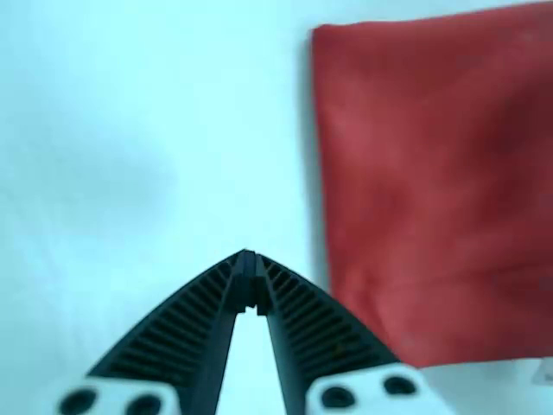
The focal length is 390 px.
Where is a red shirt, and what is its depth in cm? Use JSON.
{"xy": [431, 191], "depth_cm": 18.3}
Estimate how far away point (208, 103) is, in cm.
18.2
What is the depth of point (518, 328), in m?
0.191
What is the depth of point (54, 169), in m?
0.189
